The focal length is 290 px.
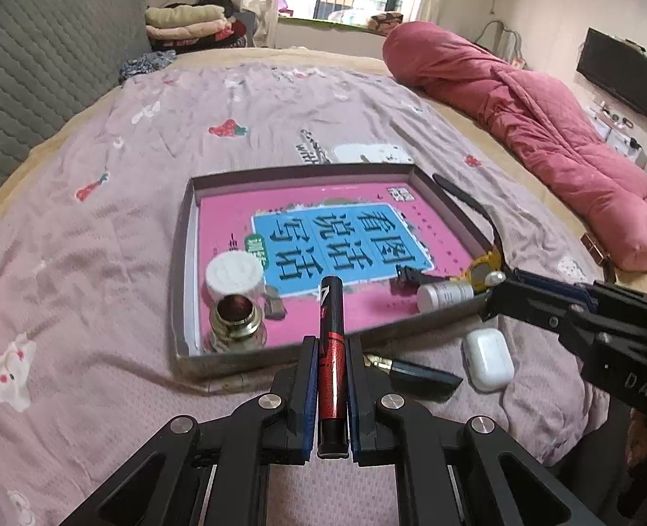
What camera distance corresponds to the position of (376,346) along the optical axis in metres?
0.222

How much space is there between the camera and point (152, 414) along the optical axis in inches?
5.96

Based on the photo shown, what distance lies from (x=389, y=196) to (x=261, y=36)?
8.346ft

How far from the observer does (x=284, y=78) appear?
736mm

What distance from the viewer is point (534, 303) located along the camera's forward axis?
0.368 feet

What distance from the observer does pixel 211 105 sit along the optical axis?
525 mm

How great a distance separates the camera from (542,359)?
0.220 m

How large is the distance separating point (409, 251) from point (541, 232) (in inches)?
10.86

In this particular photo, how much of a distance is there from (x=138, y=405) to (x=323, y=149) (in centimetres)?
43.6

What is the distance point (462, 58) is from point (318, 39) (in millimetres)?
2156

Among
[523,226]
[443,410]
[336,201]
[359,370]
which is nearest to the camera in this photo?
[359,370]

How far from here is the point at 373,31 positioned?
7.318 ft

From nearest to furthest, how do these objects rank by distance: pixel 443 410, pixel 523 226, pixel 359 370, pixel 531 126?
pixel 359 370 → pixel 443 410 → pixel 523 226 → pixel 531 126

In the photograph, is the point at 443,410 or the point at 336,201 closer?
the point at 443,410

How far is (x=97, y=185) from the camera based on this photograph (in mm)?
304

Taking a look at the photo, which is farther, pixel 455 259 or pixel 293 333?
pixel 455 259

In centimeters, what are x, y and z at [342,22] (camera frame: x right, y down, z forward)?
(16.2, -240.7, 215.2)

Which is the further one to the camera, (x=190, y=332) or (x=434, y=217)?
(x=434, y=217)

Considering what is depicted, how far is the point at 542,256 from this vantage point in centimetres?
34.6

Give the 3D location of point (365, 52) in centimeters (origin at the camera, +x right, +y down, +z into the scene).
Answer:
(40.8, -219.3, 240.4)

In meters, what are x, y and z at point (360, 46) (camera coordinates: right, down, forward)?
(0.354, -2.228, 2.351)

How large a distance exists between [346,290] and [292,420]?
179mm

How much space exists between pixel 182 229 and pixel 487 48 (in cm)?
387.6
